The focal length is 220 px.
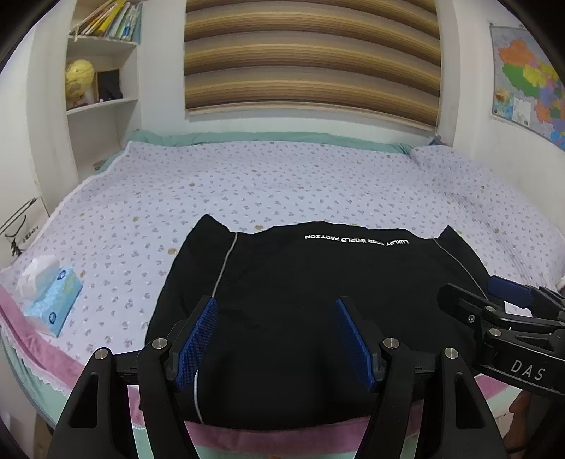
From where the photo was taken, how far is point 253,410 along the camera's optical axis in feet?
0.45

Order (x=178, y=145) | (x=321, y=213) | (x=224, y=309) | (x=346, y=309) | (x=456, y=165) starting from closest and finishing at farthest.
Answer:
1. (x=346, y=309)
2. (x=224, y=309)
3. (x=321, y=213)
4. (x=456, y=165)
5. (x=178, y=145)

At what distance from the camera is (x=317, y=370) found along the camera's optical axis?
163mm

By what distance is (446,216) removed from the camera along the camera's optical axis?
54.1 cm

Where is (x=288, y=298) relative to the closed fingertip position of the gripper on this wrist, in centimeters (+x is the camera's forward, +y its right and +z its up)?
(9.6, 1.1, -2.5)

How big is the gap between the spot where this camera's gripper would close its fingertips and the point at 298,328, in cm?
8.3

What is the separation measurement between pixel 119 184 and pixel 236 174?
1.597ft

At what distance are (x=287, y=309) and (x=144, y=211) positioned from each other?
1.670ft

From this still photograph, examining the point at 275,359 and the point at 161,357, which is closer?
the point at 161,357

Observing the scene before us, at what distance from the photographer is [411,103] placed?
82.1 cm

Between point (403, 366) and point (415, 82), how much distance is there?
1.30m

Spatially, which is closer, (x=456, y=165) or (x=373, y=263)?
(x=373, y=263)

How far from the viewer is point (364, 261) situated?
0.27 meters

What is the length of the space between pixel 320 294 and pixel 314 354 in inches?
2.78

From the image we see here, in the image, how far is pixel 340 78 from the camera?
0.80 m

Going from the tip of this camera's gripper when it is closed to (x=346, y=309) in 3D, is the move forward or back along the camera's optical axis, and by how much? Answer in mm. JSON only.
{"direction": "back", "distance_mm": 32}

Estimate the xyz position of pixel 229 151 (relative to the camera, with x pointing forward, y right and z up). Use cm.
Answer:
(86.0, -21.0, 38.6)

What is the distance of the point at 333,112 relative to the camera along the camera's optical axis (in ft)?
3.05

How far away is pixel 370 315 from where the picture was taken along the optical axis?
0.20 metres

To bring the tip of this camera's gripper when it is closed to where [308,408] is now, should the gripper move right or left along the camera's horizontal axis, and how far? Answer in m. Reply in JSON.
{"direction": "right", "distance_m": 0.025}

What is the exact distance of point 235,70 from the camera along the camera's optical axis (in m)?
0.79

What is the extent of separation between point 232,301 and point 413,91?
126.6 cm

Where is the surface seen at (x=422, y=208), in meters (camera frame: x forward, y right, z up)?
(0.577, 0.454, 0.104)

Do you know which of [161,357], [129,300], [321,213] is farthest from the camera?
[321,213]

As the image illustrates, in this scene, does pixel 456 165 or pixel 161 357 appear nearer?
pixel 161 357

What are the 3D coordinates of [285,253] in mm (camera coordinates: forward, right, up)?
(284, 9, -15)

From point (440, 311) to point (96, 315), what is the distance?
50.0cm
